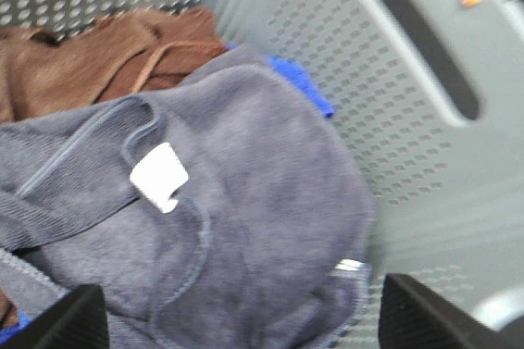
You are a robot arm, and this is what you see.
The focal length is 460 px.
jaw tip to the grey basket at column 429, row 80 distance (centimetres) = 23
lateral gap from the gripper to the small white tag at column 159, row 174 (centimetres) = left by 4
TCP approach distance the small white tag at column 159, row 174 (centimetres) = 10
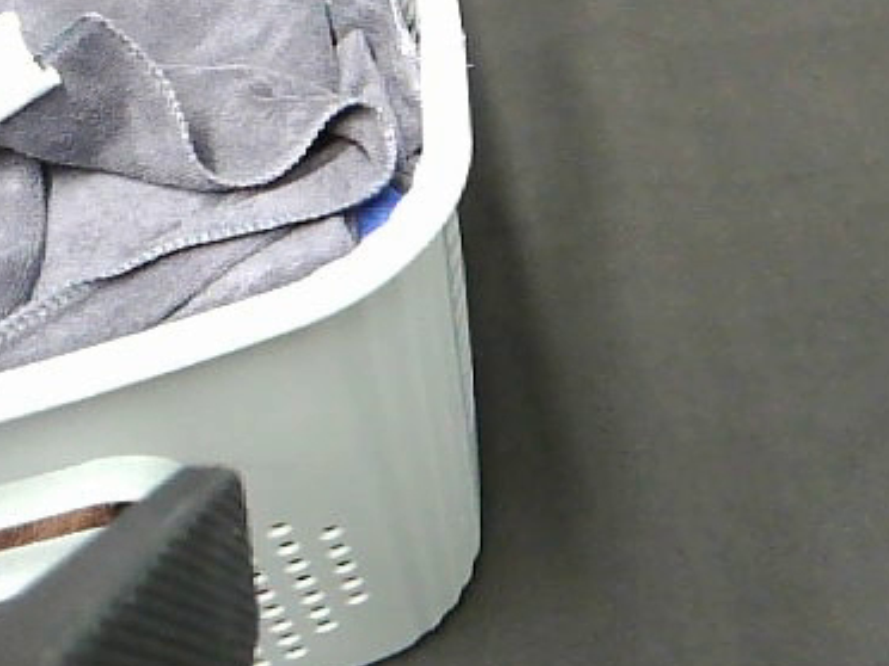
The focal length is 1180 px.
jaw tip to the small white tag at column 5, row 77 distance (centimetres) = 32
